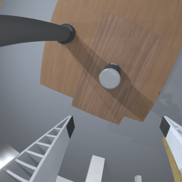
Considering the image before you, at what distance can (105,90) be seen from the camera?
1.522 feet

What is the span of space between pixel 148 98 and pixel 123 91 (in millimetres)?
124

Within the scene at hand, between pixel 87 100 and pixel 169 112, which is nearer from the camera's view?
pixel 87 100

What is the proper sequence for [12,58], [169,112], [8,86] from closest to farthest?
[169,112] → [12,58] → [8,86]

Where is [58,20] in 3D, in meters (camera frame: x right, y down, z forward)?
(-0.158, -0.309, 0.397)

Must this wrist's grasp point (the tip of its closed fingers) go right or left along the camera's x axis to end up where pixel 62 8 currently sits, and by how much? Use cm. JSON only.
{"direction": "left", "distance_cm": 17.4}

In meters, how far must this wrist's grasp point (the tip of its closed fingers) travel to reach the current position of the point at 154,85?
0.379

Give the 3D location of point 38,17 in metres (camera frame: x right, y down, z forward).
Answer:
(-0.768, -0.974, 1.094)

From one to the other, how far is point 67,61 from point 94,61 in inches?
4.92

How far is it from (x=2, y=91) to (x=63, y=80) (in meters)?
2.418

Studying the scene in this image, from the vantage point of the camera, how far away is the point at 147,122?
4.163 feet

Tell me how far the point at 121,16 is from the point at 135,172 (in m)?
2.898

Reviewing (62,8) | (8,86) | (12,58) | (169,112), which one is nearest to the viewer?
(62,8)

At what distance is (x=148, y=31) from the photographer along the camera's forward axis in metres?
0.320

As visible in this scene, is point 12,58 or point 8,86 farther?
point 8,86

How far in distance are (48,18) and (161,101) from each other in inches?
69.49

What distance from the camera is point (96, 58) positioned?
42.1cm

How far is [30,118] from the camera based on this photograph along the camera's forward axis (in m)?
1.913

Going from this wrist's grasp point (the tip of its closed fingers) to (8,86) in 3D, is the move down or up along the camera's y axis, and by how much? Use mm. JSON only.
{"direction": "up", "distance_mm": 122}

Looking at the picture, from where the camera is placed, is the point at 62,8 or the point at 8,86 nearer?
the point at 62,8

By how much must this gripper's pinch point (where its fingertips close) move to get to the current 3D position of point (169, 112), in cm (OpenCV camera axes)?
(100.5, 25.9, 101.4)

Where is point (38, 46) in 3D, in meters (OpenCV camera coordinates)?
(-0.735, -0.594, 1.253)

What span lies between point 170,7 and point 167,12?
1.32 inches

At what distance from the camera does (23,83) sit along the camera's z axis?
158.6cm

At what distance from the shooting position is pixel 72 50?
0.436 m

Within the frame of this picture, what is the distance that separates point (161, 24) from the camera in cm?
29.3

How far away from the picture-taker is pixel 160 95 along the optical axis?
1078 mm
